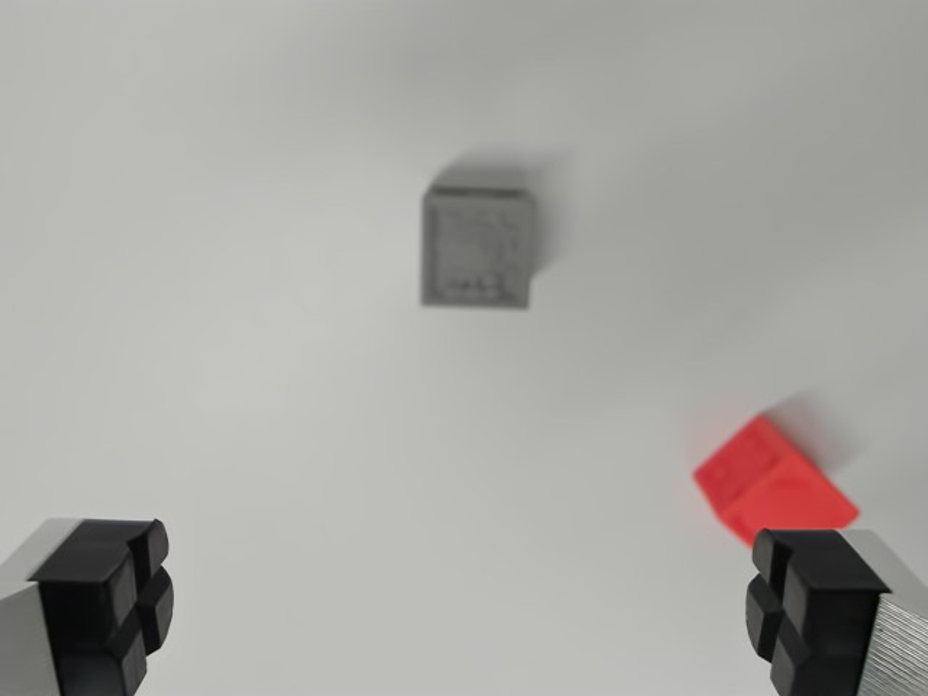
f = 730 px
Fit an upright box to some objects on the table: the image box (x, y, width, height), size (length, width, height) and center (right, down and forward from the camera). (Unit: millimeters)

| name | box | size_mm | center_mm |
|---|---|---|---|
| red cube | [695, 416, 163, 129] | [59, 54, 52] | [172, 79, 414] |

